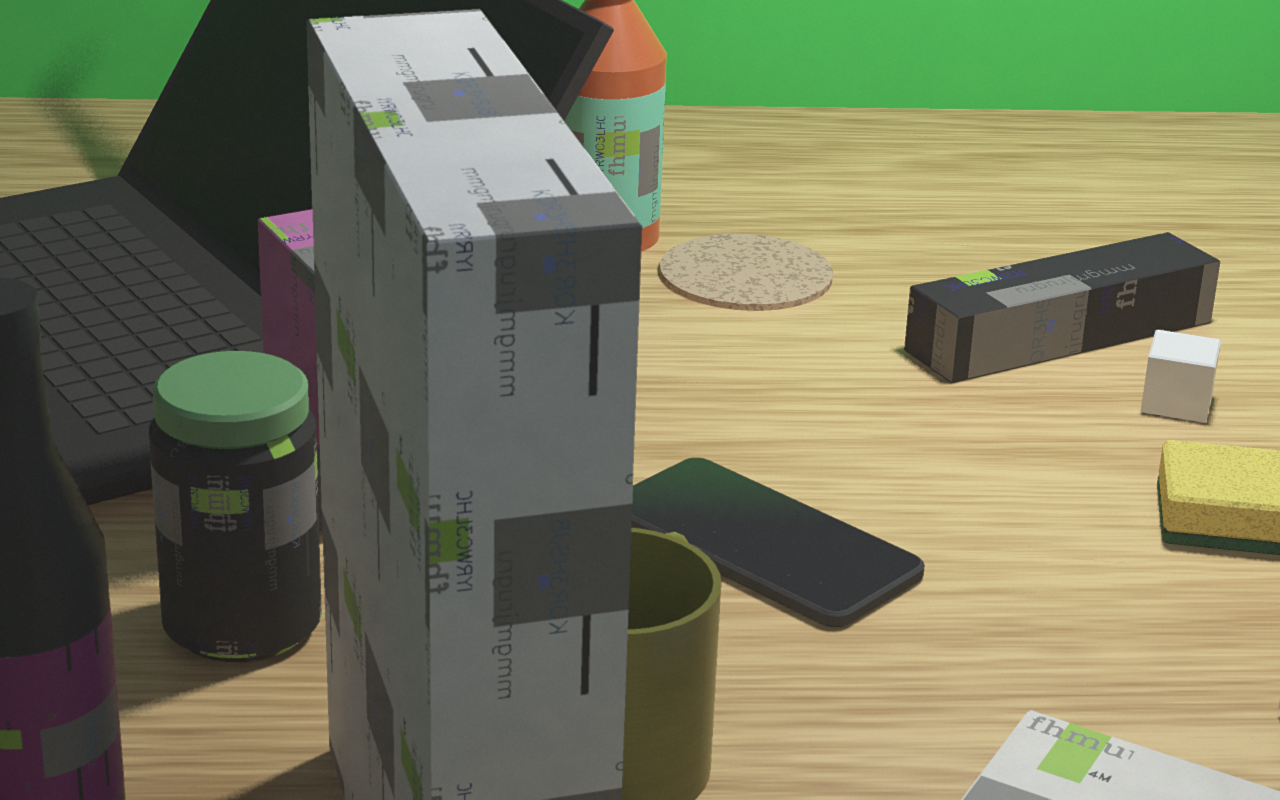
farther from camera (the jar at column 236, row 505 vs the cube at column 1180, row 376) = cube
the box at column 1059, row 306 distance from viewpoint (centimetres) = 126
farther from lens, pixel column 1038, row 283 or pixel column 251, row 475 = pixel column 1038, row 283
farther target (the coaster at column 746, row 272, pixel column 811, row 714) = coaster at column 746, row 272
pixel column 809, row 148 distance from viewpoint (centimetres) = 154
